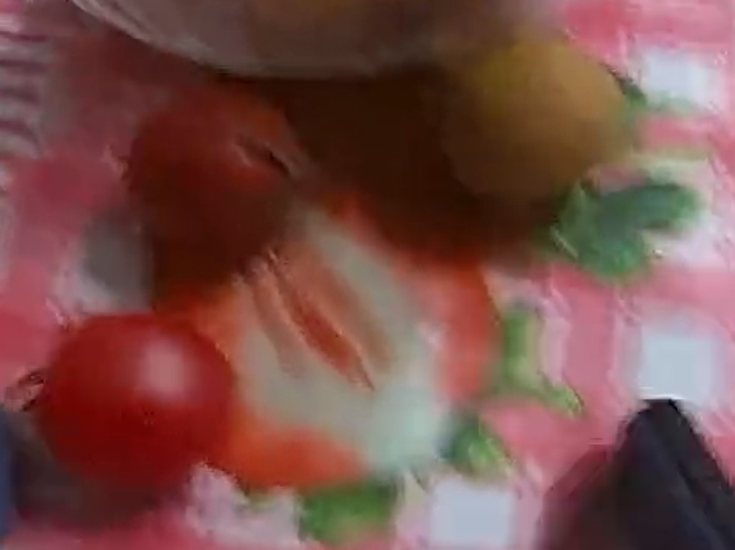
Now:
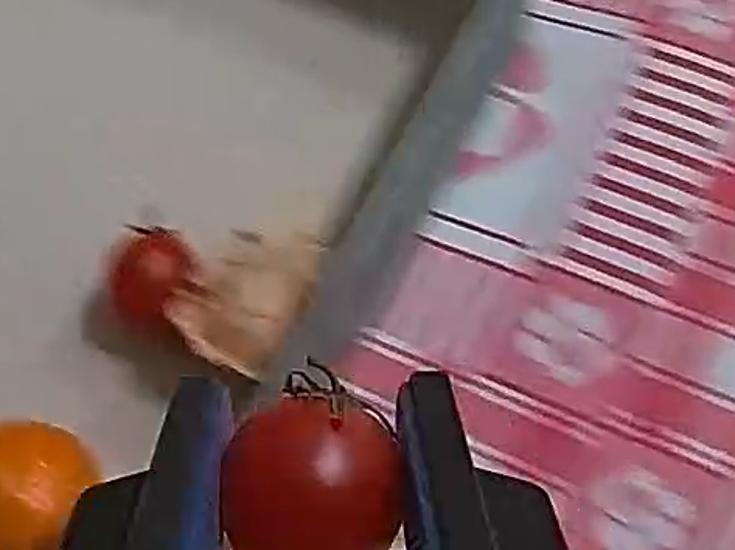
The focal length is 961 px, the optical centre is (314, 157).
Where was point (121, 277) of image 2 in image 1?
out of view
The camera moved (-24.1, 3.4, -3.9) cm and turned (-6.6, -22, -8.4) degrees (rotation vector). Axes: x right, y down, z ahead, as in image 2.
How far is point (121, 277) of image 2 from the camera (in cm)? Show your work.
In image 1: out of view, so can't triangulate
Depth ≈ 20.5 cm
